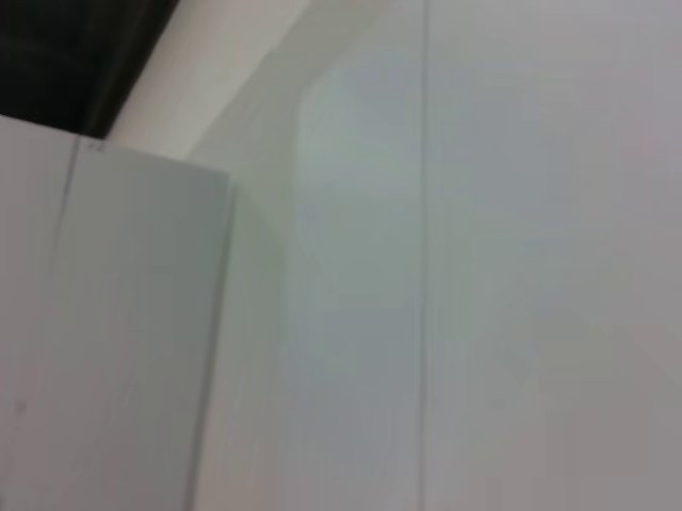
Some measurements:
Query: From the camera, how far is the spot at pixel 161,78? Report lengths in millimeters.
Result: 2219
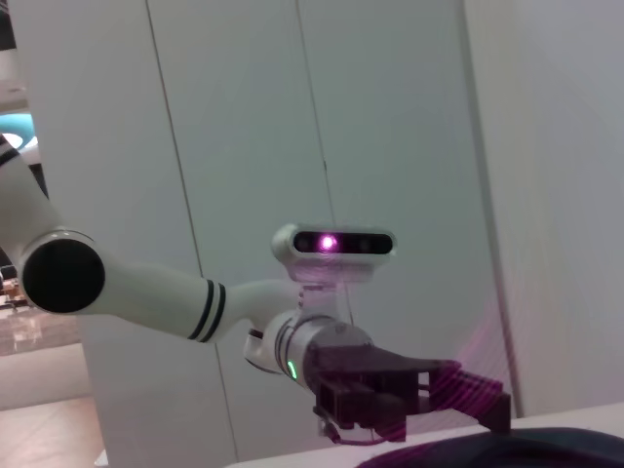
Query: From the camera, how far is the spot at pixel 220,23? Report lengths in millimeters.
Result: 1287
